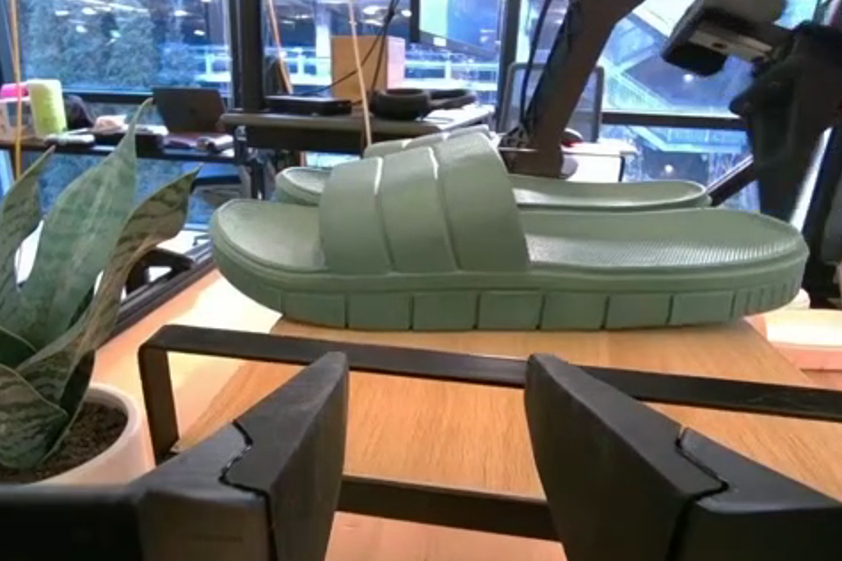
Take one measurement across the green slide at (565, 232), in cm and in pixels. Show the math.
Real size ≈ 27.1 cm
Opposite edges: (210, 232), (796, 232)
Size in the image = 796 - 210 = 586 px
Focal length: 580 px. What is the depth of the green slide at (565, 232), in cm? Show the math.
Distance = focal length × real size / size in the image = 580 × 27.1 / 586 = 26.8 cm
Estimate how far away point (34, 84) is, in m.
1.983
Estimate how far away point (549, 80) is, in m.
0.630
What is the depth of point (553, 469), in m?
0.092
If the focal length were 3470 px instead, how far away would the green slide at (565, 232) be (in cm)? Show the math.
Distance = focal length × real size / size in the image = 3470 × 27.1 / 586 = 160.5 cm
